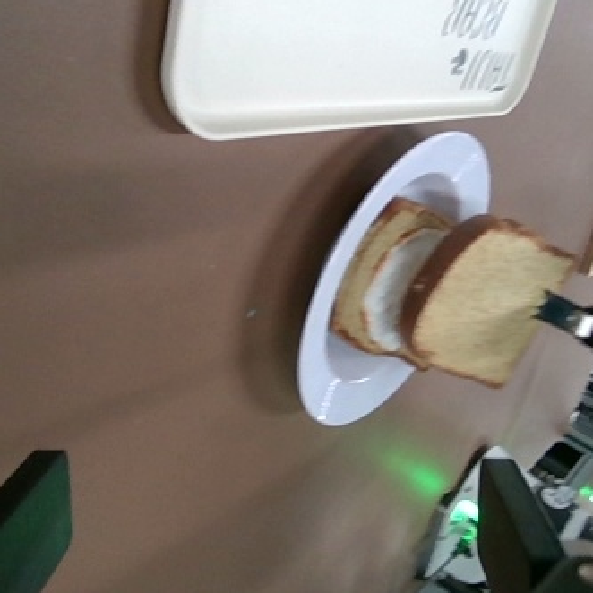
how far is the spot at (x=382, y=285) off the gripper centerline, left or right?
right 5.2 centimeters

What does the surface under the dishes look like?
It is a plain, smooth brownish surface, like a tabletop.

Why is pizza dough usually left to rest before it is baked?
To let it rise

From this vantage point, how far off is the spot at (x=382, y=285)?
~46.0 centimeters

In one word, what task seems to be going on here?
Sandwich-making

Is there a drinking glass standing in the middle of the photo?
No, there is no drinking glass there.

